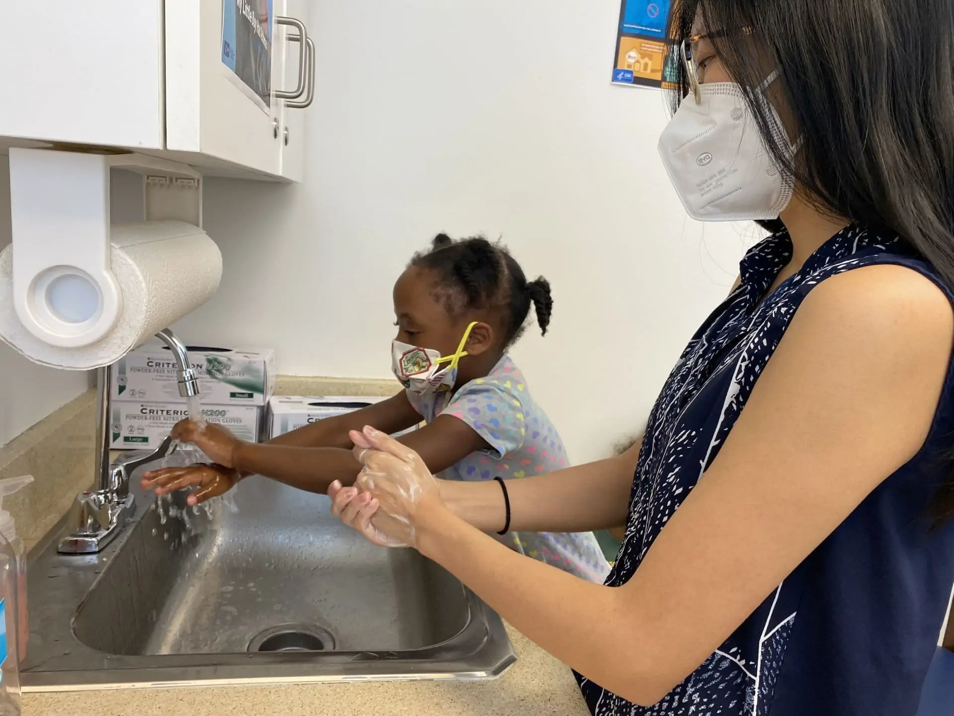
**Question:** Need to know how long the nitrile glove box at pixel <209, 370> is before moving on. Roughly is fine. Say it as you would aloud.
**Answer:** twenty-two centimetres

**Question:** Depth of the nitrile glove box at pixel <209, 370> from the viewer? Roughly is fine. Say it as you would aloud.
**Answer:** one hundred twenty-two centimetres

**Question:** Quick check: how far is the eyeglasses at pixel <691, 62> from the girl's printed face mask at pixel <427, 366>? Roughly is fine. Say it as you would aloud.
**Answer:** fifty-one centimetres

